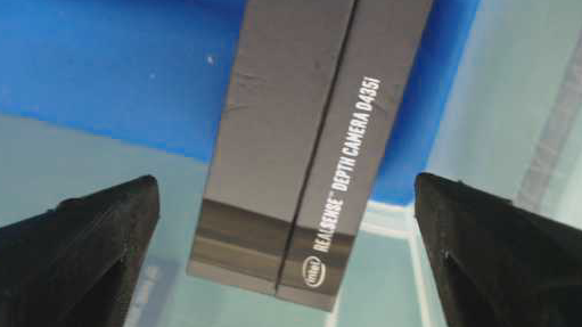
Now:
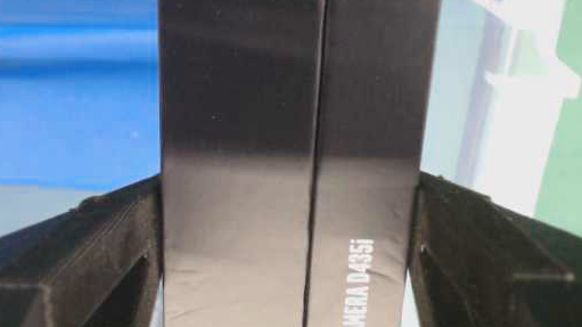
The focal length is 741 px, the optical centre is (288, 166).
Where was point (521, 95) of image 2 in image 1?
out of view
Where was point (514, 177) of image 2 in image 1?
out of view
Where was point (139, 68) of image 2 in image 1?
[169, 0]
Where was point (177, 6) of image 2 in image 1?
moved
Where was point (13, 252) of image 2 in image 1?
on the gripper
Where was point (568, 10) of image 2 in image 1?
out of view
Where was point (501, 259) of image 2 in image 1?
on the gripper
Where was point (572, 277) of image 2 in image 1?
on the gripper
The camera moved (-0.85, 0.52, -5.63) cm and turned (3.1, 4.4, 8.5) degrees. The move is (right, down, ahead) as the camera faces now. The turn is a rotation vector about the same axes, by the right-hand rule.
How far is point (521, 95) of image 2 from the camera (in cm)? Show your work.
Match in image 1: out of view, so can't triangulate
Depth by eye ≈ 23.1 cm
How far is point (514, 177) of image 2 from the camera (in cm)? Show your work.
Match in image 1: out of view, so can't triangulate
Depth by eye ≈ 24.1 cm
